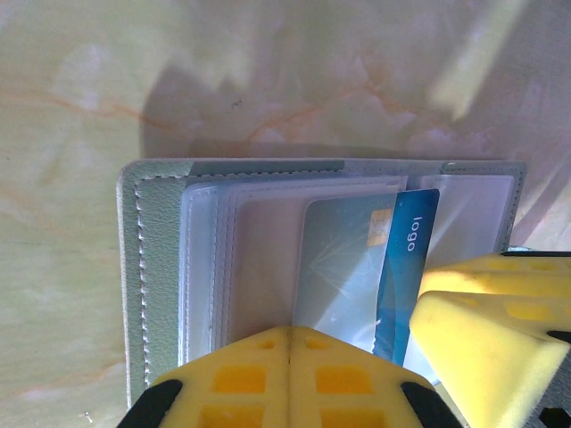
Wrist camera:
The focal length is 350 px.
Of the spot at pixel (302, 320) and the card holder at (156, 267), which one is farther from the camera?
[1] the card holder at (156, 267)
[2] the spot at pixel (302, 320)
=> [2]
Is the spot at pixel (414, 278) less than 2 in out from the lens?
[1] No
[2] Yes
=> [1]
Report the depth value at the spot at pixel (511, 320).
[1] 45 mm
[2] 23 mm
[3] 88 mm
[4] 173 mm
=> [3]
